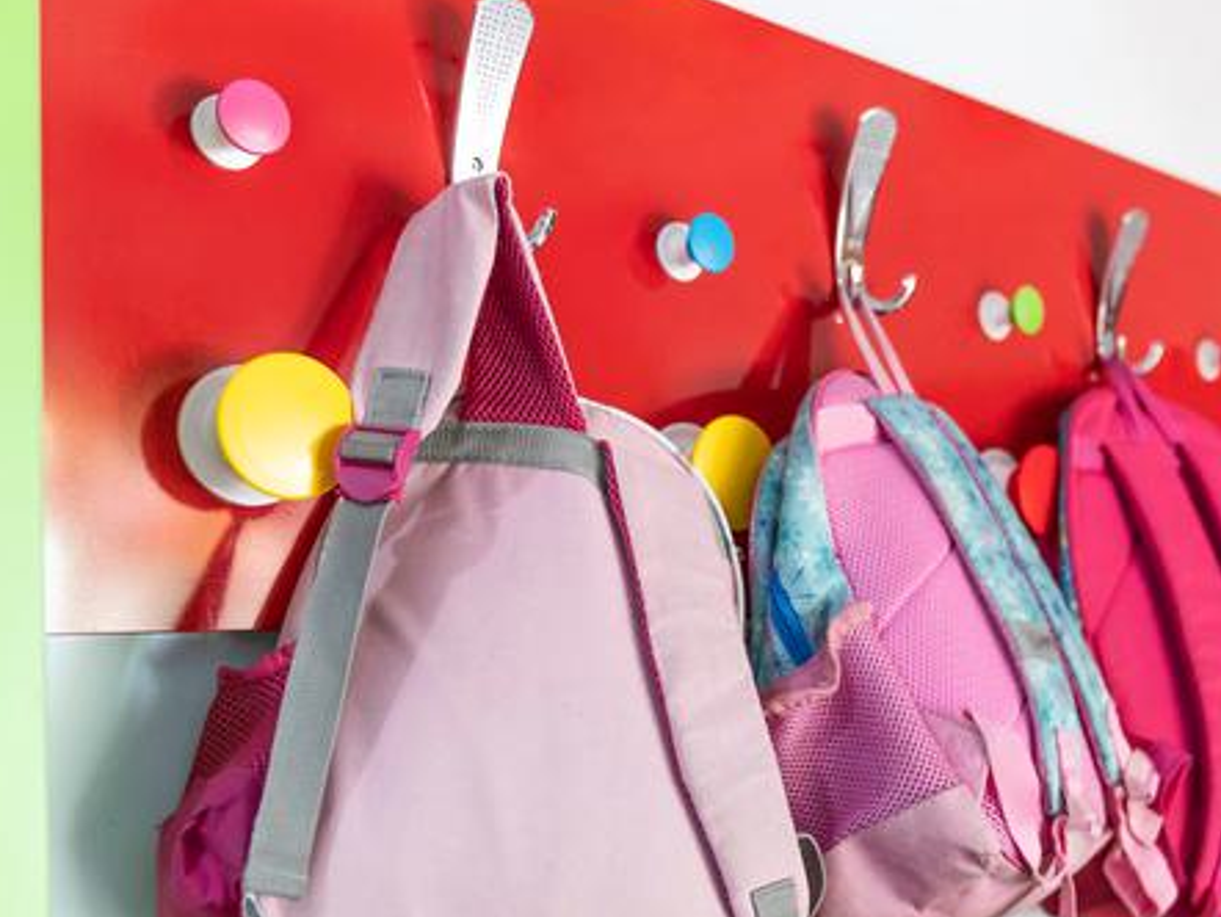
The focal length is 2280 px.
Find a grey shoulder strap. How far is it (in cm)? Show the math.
Pixel: (330, 639)
Endpoints: (263, 893), (396, 374)
Apparent span = √((396 − 263)² + (893 − 374)²) = 536 px
Real span ≈ 22.9 cm
Distance = focal length × real span / apparent span = 2280 × 22.9 / 536 = 97.4 cm
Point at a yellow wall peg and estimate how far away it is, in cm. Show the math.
Pixel: (263, 429)
Endpoints: (183, 457), (352, 401)
Apparent span = √((352 − 183)² + (457 − 401)²) = 178 px
Real span ≈ 8.0 cm
Distance = focal length × real span / apparent span = 2280 × 8.0 / 178 = 102.5 cm
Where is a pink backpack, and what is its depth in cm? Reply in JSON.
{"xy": [926, 680], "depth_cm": 118.7}
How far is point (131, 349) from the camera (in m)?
1.03
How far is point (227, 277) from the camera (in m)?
1.06
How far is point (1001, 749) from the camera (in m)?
1.18
